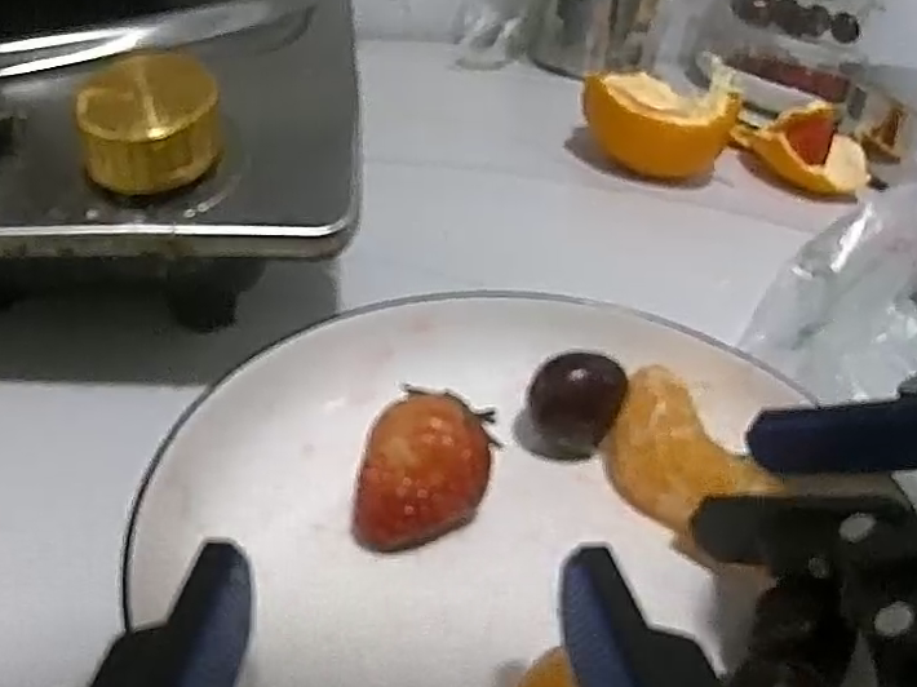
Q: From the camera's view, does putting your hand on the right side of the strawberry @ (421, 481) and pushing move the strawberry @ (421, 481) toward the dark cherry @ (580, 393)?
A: no
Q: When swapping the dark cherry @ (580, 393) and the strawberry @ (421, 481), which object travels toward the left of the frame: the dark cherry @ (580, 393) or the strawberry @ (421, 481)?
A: the dark cherry
